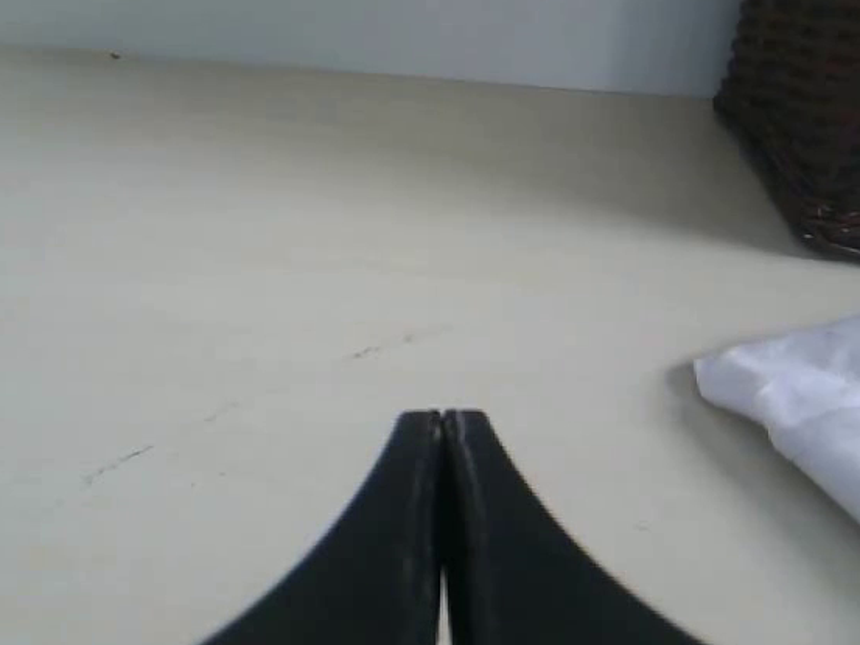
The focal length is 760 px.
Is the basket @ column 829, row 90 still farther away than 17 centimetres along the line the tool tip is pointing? Yes.
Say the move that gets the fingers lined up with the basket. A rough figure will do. Just 23 centimetres to the right and 1 centimetre up.
